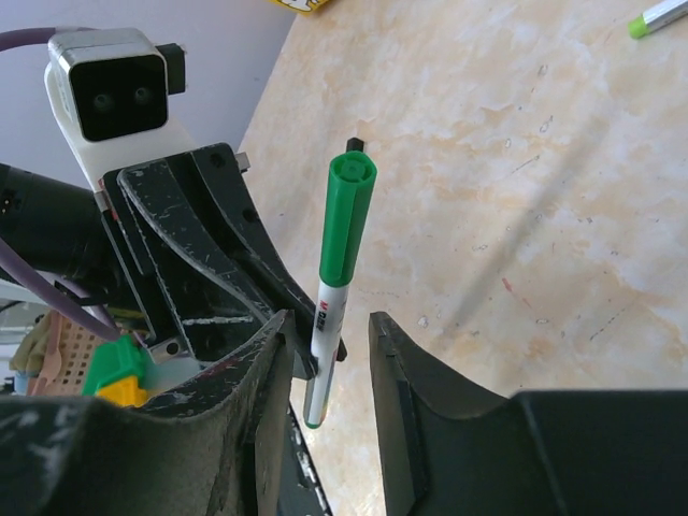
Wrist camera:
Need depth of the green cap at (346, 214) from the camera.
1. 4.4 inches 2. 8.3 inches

1

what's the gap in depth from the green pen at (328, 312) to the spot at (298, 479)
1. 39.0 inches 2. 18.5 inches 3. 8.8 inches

3

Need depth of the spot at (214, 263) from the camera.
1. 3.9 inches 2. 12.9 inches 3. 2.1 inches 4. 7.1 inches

4

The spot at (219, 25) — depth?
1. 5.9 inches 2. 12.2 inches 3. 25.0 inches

3

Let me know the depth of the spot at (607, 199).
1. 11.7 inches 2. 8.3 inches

2

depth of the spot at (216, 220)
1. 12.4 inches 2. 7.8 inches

2

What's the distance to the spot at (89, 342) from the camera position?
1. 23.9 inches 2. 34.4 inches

2

